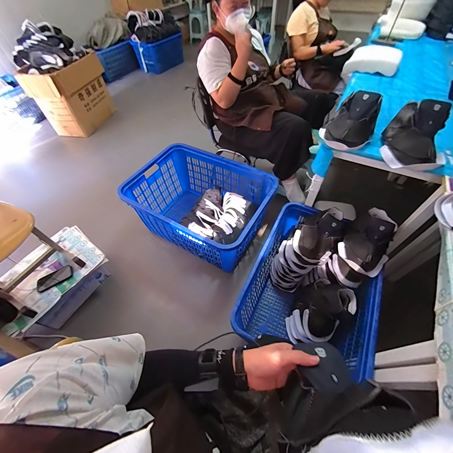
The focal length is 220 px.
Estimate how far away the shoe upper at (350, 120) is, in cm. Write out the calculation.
Opposite edges: (379, 93), (333, 149)
True span ≈ 27.5 cm
Span in pixels = √((379 − 333)² + (149 − 93)²) = 72 px
Distance = focal length × true span / span in pixels = 220 × 27.5 / 72 = 84.0 cm
